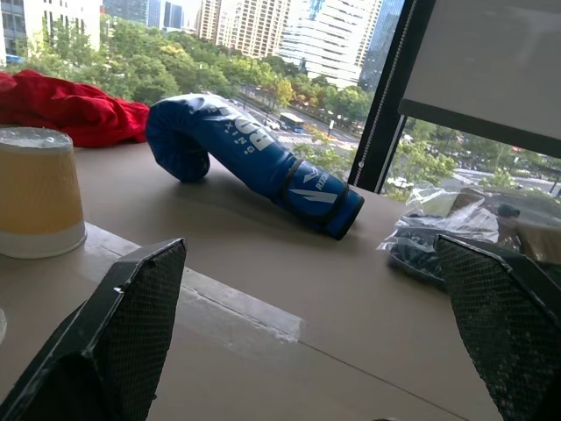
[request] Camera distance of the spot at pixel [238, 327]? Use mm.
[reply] 232 mm.
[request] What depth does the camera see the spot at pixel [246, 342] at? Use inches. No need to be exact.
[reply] 9 in.
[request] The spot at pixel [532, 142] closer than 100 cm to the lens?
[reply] Yes.
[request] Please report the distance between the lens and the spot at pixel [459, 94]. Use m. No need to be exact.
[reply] 0.66 m.
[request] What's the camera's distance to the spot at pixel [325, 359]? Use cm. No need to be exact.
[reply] 22 cm.
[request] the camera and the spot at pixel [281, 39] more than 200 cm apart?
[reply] No.
